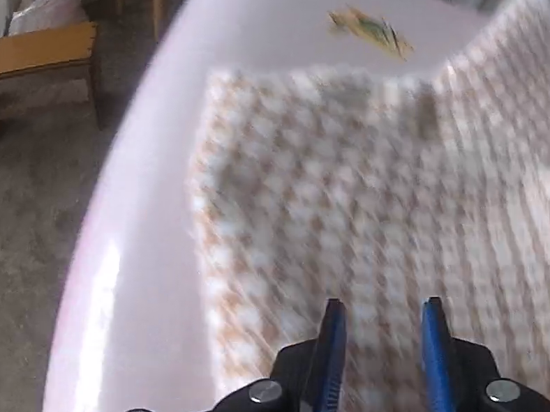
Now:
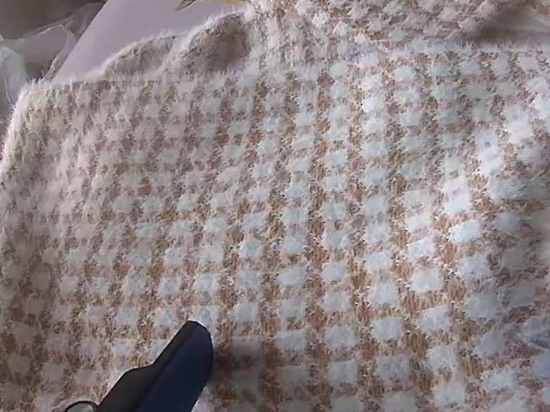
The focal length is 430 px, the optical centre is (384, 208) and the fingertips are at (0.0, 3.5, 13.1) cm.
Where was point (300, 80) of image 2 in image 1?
[505, 180]
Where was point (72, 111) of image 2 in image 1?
[317, 134]
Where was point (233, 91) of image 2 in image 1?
[462, 174]
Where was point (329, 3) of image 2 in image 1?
[503, 106]
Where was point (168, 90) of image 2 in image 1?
[410, 153]
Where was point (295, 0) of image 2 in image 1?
[480, 94]
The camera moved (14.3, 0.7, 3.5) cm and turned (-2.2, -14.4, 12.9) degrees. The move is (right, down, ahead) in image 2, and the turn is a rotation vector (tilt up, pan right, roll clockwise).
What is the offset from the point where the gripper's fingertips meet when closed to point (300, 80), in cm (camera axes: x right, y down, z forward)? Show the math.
Same point in image 1: (505, 180)
Lens distortion: small
Corrected for the turn = (505, 180) rotated by (2.2, 14.4, -12.9) degrees = (620, 117)
Disparity in x = 620 - 300 = 320 px
Pixels from centre = 620 - 384 = 236 px
Depth = (focal length × move right - pixels from centre × move ahead) / disparity = (430 × 14.3 - 236 × 3.5) / 320 = (6149 - 826) / 320 = 5323 / 320 = 16.6 cm
Right of the camera ≈ -3.4 cm
Down from the camera ≈ -5.2 cm
From the fingertips = (right, down, depth) - fingertips = (-3.4, -5.2, 16.6) - (0.0, 3.5, 13.1) = (-3.4, -8.7, 3.5) cm
Between the fingers? no
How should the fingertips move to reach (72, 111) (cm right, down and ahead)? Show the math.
Same point in image 1: (317, 134)
Lens distortion: too large to triangulate
Depth by eye ≈ 14.8 cm
Right of the camera ≈ -13.7 cm
Down from the camera ≈ -4.3 cm
From the fingertips = (right, down, depth) - fingertips = (-13.7, -4.3, 14.8) - (0.0, 3.5, 13.1) = (-13.7, -7.8, 1.7) cm
Between the fingers? no
